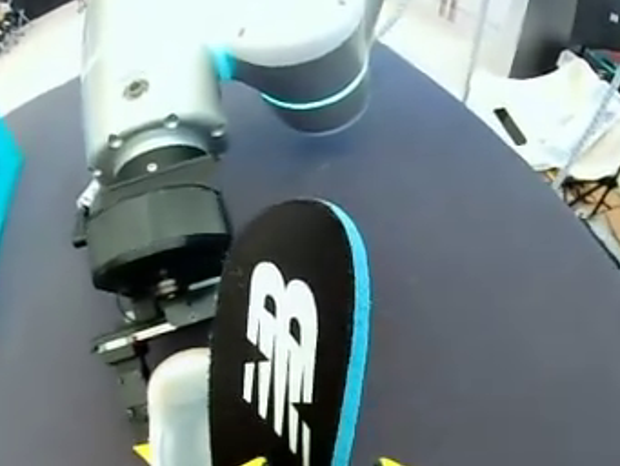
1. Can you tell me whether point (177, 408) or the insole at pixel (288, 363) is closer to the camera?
insole at pixel (288, 363)
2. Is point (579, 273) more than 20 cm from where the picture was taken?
yep
